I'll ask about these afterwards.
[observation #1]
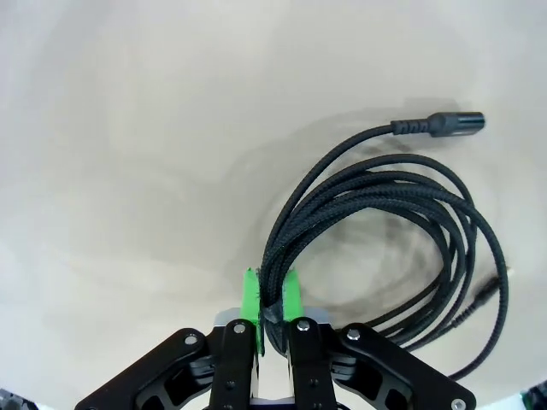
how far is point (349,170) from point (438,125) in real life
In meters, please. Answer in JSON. {"answer_m": 0.057}
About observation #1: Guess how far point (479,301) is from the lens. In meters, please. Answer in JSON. {"answer_m": 0.180}
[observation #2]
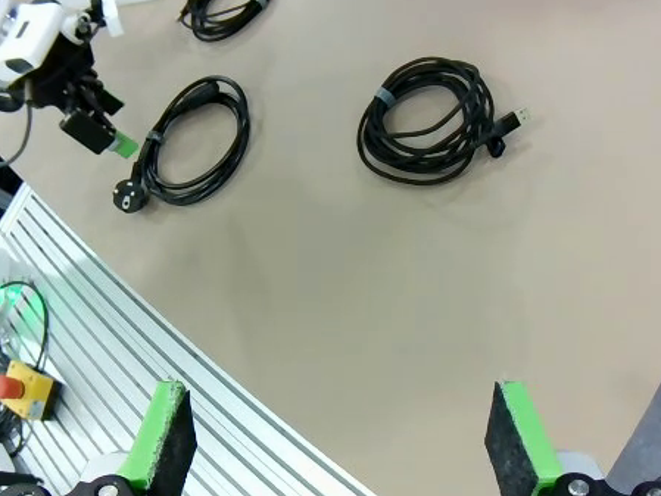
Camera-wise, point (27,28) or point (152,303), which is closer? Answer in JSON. {"answer": "point (27,28)"}
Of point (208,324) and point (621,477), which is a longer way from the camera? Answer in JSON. {"answer": "point (621,477)"}
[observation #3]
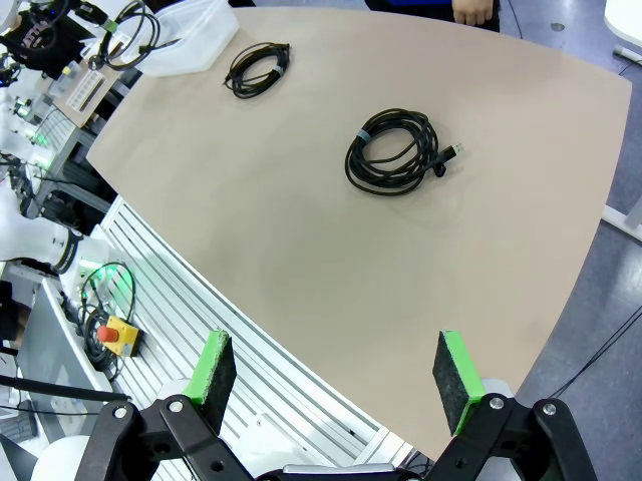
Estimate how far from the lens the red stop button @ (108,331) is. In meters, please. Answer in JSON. {"answer_m": 0.706}
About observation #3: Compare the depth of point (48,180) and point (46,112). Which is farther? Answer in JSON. {"answer": "point (46,112)"}
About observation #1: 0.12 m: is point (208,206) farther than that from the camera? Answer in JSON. {"answer": true}
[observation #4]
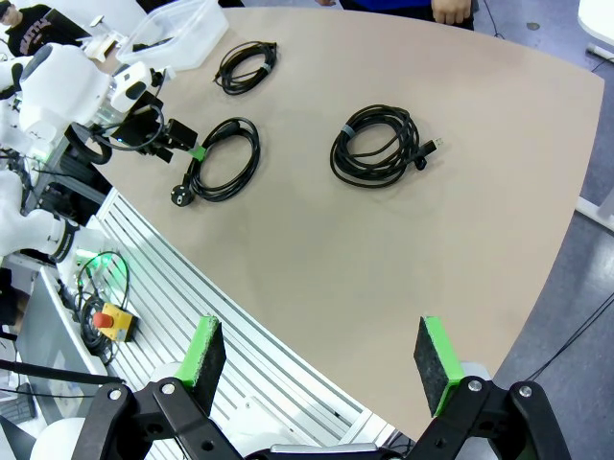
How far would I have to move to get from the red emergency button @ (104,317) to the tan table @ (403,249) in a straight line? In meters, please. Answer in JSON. {"answer_m": 0.686}
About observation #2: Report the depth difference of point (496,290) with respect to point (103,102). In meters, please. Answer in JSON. {"answer_m": -0.162}
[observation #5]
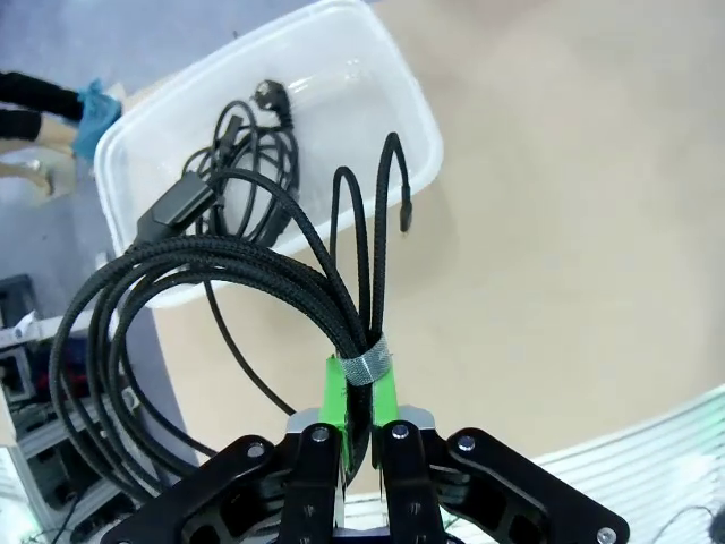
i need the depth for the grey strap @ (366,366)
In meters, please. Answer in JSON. {"answer_m": 0.132}
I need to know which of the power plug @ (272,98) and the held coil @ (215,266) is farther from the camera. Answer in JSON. {"answer": "power plug"}
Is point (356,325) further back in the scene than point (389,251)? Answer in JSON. {"answer": false}
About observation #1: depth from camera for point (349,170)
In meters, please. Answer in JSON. {"answer_m": 0.137}
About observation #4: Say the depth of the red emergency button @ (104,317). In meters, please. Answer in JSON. {"answer_m": 0.706}
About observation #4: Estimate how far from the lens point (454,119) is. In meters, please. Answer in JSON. {"answer_m": 0.456}
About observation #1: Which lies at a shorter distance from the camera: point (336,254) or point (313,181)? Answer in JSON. {"answer": "point (313,181)"}
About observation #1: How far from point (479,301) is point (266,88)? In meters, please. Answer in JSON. {"answer_m": 0.200}
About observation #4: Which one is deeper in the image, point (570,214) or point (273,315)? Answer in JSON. {"answer": "point (273,315)"}
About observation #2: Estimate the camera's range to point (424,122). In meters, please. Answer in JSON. {"answer_m": 0.497}
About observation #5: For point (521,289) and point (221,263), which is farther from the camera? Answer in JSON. {"answer": "point (521,289)"}
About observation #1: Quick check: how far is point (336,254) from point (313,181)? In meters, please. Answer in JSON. {"answer_m": 0.048}
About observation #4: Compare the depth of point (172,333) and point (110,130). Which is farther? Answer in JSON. {"answer": "point (172,333)"}
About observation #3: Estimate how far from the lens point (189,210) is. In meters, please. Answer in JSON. {"answer_m": 0.625}
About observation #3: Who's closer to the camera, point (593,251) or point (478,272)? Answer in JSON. {"answer": "point (478,272)"}
